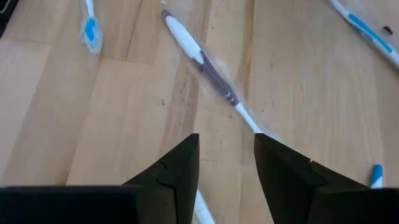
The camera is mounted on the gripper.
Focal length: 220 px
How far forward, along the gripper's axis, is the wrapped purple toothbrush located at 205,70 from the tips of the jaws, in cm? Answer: 10.9
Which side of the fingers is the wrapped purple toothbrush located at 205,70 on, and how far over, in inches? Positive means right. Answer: -0.5
